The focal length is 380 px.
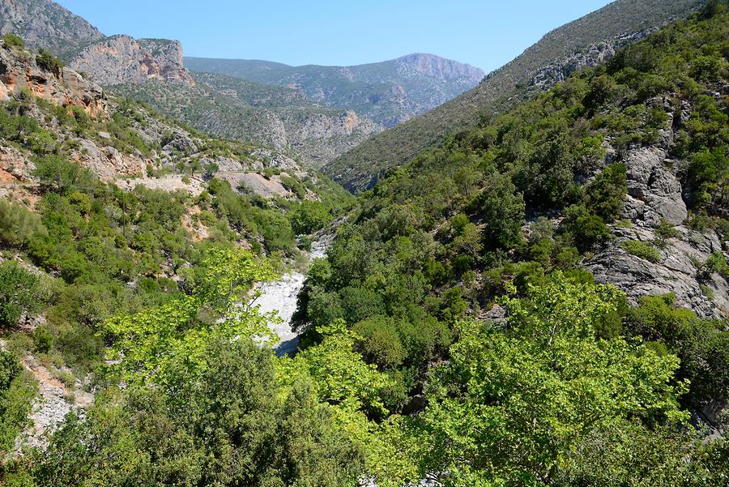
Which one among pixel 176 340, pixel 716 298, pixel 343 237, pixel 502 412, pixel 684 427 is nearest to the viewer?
pixel 502 412

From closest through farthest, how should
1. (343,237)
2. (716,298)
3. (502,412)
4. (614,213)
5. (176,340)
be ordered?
(502,412) < (176,340) < (716,298) < (614,213) < (343,237)

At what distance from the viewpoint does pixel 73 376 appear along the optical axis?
21.5 m

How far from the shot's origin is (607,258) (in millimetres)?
25156

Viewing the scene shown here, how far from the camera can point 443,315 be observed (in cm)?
2689

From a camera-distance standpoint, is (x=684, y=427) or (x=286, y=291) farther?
(x=286, y=291)

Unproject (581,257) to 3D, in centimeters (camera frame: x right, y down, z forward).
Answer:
(1537, 97, 2689)

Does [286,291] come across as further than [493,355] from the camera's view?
Yes

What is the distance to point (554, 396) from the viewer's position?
395 inches

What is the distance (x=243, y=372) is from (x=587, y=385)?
9.03 meters

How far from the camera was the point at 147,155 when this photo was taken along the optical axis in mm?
59750

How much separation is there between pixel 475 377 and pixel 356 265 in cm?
2031

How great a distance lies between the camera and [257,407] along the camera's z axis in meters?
8.18

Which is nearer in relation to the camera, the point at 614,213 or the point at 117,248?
the point at 614,213

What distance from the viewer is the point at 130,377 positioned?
12.2m

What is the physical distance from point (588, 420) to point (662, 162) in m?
29.5

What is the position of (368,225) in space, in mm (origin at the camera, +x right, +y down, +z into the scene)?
(528, -2111, 45062)

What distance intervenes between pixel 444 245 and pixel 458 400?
20.6m

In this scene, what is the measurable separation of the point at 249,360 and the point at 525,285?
20.2 meters

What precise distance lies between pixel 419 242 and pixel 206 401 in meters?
29.4

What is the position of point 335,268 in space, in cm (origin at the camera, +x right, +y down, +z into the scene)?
(-259, 226, 3425)

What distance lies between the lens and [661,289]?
74.7 feet

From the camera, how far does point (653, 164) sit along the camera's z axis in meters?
30.5
